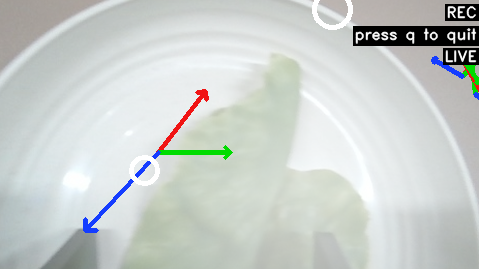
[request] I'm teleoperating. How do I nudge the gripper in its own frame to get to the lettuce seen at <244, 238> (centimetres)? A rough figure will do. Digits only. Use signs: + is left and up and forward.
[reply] (-1, 2, -2)
